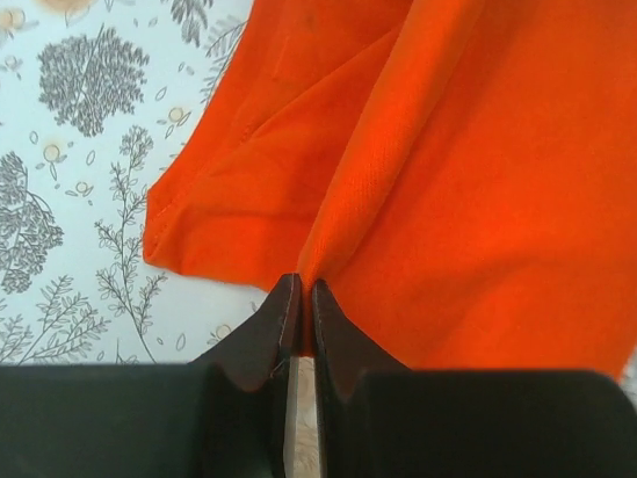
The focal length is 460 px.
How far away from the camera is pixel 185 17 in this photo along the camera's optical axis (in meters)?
0.24

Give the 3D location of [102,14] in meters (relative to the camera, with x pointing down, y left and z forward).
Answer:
(-0.122, 0.118, 0.241)

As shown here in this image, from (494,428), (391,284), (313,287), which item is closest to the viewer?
(494,428)

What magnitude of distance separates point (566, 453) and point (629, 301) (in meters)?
0.23

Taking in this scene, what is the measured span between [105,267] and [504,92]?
8.66 inches

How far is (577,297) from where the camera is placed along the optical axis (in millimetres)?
211

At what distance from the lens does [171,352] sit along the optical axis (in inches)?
9.30

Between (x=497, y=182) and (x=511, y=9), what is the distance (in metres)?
0.08

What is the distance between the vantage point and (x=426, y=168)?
21.1 cm

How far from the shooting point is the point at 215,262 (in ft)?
0.76

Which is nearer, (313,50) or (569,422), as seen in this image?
(569,422)

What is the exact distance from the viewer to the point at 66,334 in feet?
0.79

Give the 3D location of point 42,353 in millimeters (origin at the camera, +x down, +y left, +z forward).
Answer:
(61, 148, 240)

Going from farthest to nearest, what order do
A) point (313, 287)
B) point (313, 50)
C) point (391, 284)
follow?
point (313, 50) → point (391, 284) → point (313, 287)

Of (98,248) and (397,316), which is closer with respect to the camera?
(397,316)

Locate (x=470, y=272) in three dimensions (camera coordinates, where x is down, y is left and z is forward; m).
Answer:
(0.015, -0.070, 0.210)

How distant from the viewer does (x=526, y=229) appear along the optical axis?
8.29 inches

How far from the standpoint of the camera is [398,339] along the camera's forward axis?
20.5 centimetres

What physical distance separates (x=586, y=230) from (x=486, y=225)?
46 mm

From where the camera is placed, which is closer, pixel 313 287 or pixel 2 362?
pixel 313 287

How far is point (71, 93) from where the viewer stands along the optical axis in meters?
0.24

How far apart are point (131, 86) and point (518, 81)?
0.20 meters

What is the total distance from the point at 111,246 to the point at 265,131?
0.10 m
